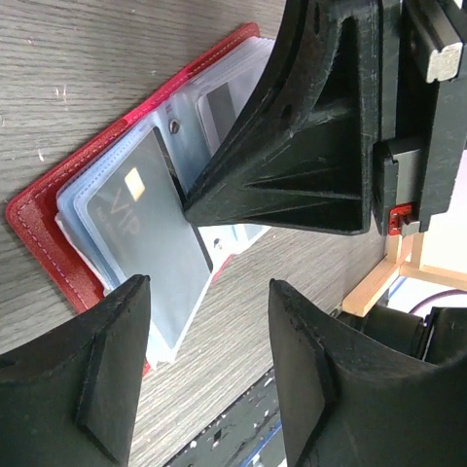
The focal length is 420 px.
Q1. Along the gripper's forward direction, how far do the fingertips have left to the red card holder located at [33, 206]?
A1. Ignoring sideways offset, the red card holder is ahead of the fingertips along the gripper's pointing direction by 1.5 centimetres.

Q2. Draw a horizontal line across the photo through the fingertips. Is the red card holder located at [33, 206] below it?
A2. No.

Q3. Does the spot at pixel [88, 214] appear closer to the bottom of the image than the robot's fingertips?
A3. No.

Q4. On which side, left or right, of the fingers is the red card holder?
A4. To center on the red card holder, the arm must translate left.

